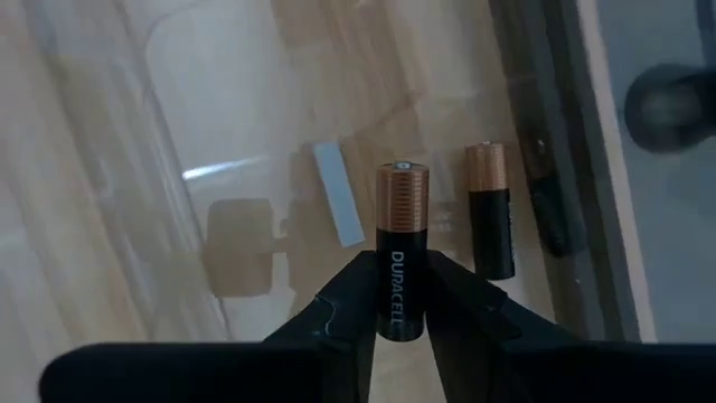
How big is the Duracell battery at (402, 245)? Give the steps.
Actual size: about 4.7 cm
Opposite edges: (402, 161), (402, 340)
Apparent size = 340 - 161 = 179 px
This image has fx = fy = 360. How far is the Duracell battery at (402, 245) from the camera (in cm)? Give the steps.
Distance = focal length * actual size / apparent size = 360 * 4.7 / 179 = 9.5 cm
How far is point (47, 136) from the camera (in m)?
0.131
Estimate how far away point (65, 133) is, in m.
0.131
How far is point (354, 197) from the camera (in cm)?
14.0
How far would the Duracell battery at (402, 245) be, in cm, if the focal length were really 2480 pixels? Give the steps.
Distance = focal length * actual size / apparent size = 2480 * 4.7 / 179 = 65.1 cm
